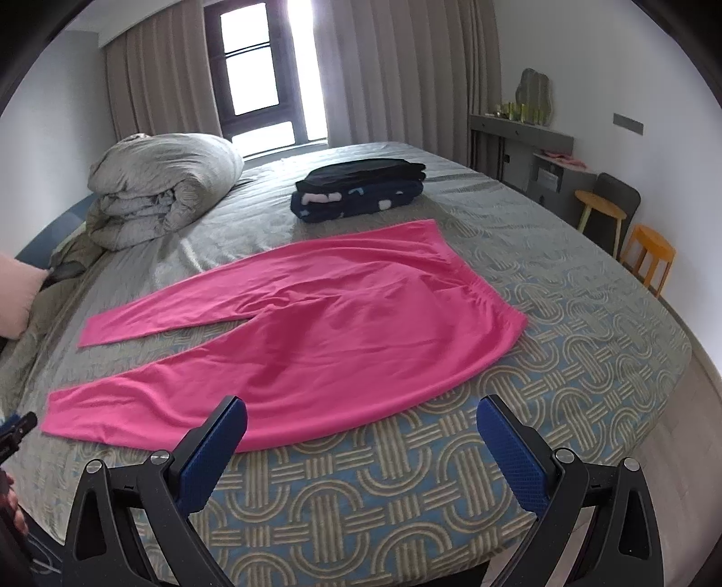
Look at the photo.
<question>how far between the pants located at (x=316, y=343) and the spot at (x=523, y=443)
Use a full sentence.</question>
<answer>distance from the pants located at (x=316, y=343) to the spot at (x=523, y=443) is roughly 11.0 in</answer>
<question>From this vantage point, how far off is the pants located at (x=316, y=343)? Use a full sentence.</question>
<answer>The depth at the pants located at (x=316, y=343) is 13.1 in.</answer>
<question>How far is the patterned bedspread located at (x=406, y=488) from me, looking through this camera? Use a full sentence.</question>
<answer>The distance from the camera to the patterned bedspread located at (x=406, y=488) is 8.0 in.</answer>
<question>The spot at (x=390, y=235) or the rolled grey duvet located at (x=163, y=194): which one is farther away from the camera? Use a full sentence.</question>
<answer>When the spot at (x=390, y=235) and the rolled grey duvet located at (x=163, y=194) are compared by camera distance, the farther is the rolled grey duvet located at (x=163, y=194).</answer>
